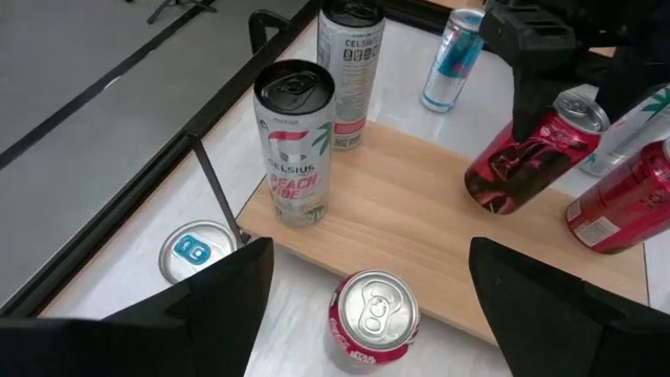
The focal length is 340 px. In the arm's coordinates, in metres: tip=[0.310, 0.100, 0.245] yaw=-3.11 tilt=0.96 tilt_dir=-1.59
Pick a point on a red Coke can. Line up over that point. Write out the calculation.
Red Coke can: at (373, 320)
Spot straight below the gripper: (336, 342)
Gap right in the picture ~ 0.023 m
Gap up in the picture ~ 0.011 m
Picture right, in the arm's axes = (cos(yaw), sin(yaw)) = (cos(-3.11), sin(-3.11)) = (-1.000, -0.032)
Picture up, in the arm's axes = (-sin(yaw), cos(yaw)) = (0.032, -1.000)
Move = gap right * picture right + gap up * picture up = 0.023 * (-1.000, -0.032) + 0.011 * (0.032, -1.000) = (-0.023, -0.012) m
Target = tip + move = (0.310, 0.100) + (-0.023, -0.012) = (0.287, 0.088) m
Distance to move = sqrt((-0.023)**2 + (-0.012)**2) = 0.026 m
Lined up before moving (within 0.02 m)? 0.026 >= 0.02, so no
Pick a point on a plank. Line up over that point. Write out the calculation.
Plank: at (445, 209)
Spot straight below the gripper: (336, 342)
Gap right in the picture ~ 0.122 m
Gap up in the picture ~ 0.147 m
Picture right, in the arm's axes = (cos(yaw), sin(yaw)) = (cos(-3.11), sin(-3.11)) = (-1.000, -0.032)
Picture up, in the arm's axes = (-sin(yaw), cos(yaw)) = (0.032, -1.000)
Move = gap right * picture right + gap up * picture up = 0.122 * (-1.000, -0.032) + 0.147 * (0.032, -1.000) = (-0.117, -0.151) m
Target = tip + move = (0.310, 0.100) + (-0.117, -0.151) = (0.193, -0.051) m
Distance to move = sqrt((-0.117)**2 + (-0.151)**2) = 0.191 m
Lined up before moving (within 0.02 m)? 0.191 >= 0.02, so no
